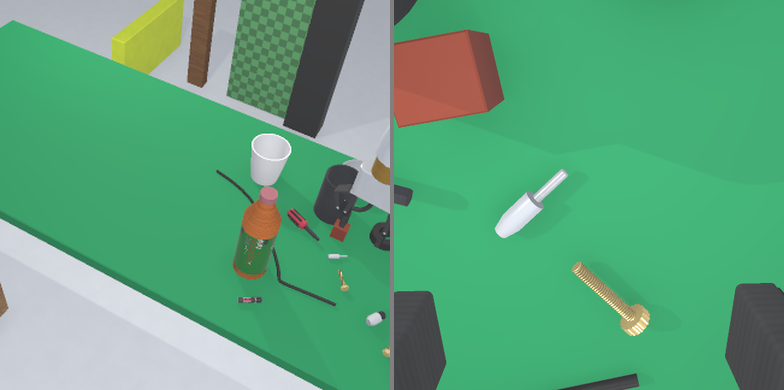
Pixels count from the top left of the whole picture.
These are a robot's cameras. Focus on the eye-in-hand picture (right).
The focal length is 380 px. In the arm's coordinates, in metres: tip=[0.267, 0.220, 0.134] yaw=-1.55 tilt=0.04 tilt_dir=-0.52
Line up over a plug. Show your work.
Plug: pixel (527, 207)
Going straight down, the gripper lands at: (578, 188)
Gap right in the picture ≈ -0.021 m
Gap up in the picture ≈ -0.005 m
Picture right, in the arm's axes = (cos(yaw), sin(yaw)) = (cos(-1.55), sin(-1.55)) = (0.021, -1.000)
Picture up, in the arm's axes = (-sin(yaw), cos(yaw)) = (1.000, 0.021)
Move = gap right · picture right + gap up · picture up = -0.021 · (0.021, -1.000) + (-0.005) · (1.000, 0.021) = (-0.005, 0.021) m
Goal = tip + move = (0.267, 0.220) + (-0.005, 0.021) = (0.262, 0.241) m
Distance to move = √((-0.005)² + 0.021²) = 0.022 m
Lined up already (within 0.02 m)? 0.022 ≥ 0.02, so no
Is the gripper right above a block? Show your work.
Block: pixel (439, 76)
Going straight down, the gripper lands at: (578, 188)
Gap right in the picture ≈ -0.042 m
Gap up in the picture ≈ 0.049 m
Picture right, in the arm's axes = (cos(yaw), sin(yaw)) = (cos(-1.55), sin(-1.55)) = (0.021, -1.000)
Picture up, in the arm's axes = (-sin(yaw), cos(yaw)) = (1.000, 0.021)
Move = gap right · picture right + gap up · picture up = -0.042 · (0.021, -1.000) + 0.049 · (1.000, 0.021) = (0.048, 0.043) m
Goal = tip + move = (0.267, 0.220) + (0.048, 0.043) = (0.315, 0.263) m
Distance to move = √(0.048² + 0.043²) = 0.064 m
Lined up (within 0.02 m)? 0.064 ≥ 0.02, so no
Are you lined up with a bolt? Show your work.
Bolt: pixel (630, 315)
Going straight down, the gripper lands at: (578, 188)
Gap right in the picture ≈ 0.023 m
Gap up in the picture ≈ -0.060 m
Picture right, in the arm's axes = (cos(yaw), sin(yaw)) = (cos(-1.55), sin(-1.55)) = (0.021, -1.000)
Picture up, in the arm's axes = (-sin(yaw), cos(yaw)) = (1.000, 0.021)
Move = gap right · picture right + gap up · picture up = 0.023 · (0.021, -1.000) + (-0.060) · (1.000, 0.021) = (-0.060, -0.024) m
Goal = tip + move = (0.267, 0.220) + (-0.060, -0.024) = (0.207, 0.196) m
Distance to move = √((-0.060)² + (-0.024)²) = 0.065 m
Lined up (within 0.02 m)? 0.065 ≥ 0.02, so no
